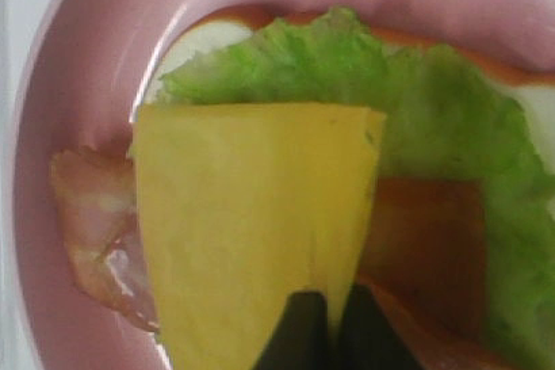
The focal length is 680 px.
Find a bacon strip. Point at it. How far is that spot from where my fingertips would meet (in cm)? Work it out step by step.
Where the fingertips would meet: pixel (318, 338), depth ~ 12.0 cm
Bacon strip: pixel (92, 183), depth ~ 18.0 cm
Forward = object depth - fingertip depth = 18.0 - 12.0 = 6.0 cm
Right of the fingertips ~ -6.0 cm
Down from the fingertips ~ -2.6 cm
Straight-line distance = sqrt(forward**2 + right**2 + down**2) = sqrt(6.0**2 + (-6.0)**2 + (-2.6)**2) = 8.9 cm
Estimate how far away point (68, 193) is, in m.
0.19
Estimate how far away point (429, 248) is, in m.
0.14
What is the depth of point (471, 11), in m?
0.15
